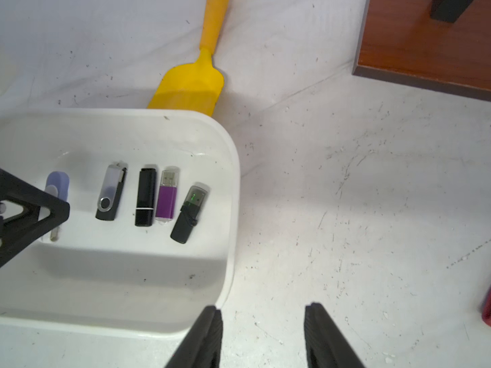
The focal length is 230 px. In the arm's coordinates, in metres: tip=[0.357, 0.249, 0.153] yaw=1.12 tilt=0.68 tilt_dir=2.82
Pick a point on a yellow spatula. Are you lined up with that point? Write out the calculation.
Yellow spatula: at (193, 83)
Going straight down, the gripper lands at: (275, 273)
Gap right in the image ≈ -0.090 m
Gap up in the image ≈ 0.188 m
Image right, in the arm's axes = (cos(yaw), sin(yaw)) = (cos(1.12), sin(1.12)) = (0.436, 0.900)
Image up, in the arm's axes = (-sin(yaw), cos(yaw)) = (-0.900, 0.436)
Move = gap right × image right + gap up × image up = -0.090 × (0.436, 0.900) + 0.188 × (-0.900, 0.436) = (-0.208, 0.001) m
New position = tip + move = (0.357, 0.249) + (-0.208, 0.001) = (0.149, 0.250) m
Length of the move = √((-0.208)² + 0.001²) = 0.208 m
Lined up (within 0.02 m)? 0.208 ≥ 0.02, so no
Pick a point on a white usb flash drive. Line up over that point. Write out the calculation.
White usb flash drive: at (58, 181)
Going straight down, the gripper lands at: (275, 273)
Gap right in the image ≈ -0.206 m
Gap up in the image ≈ 0.079 m
Image right, in the arm's axes = (cos(yaw), sin(yaw)) = (cos(1.12), sin(1.12)) = (0.436, 0.900)
Image up, in the arm's axes = (-sin(yaw), cos(yaw)) = (-0.900, 0.436)
Move = gap right × image right + gap up × image up = -0.206 × (0.436, 0.900) + 0.079 × (-0.900, 0.436) = (-0.161, -0.151) m
New position = tip + move = (0.357, 0.249) + (-0.161, -0.151) = (0.196, 0.098) m
Length of the move = √((-0.161)² + (-0.151)²) = 0.221 m
Already lined up (within 0.02 m)? 0.221 ≥ 0.02, so no
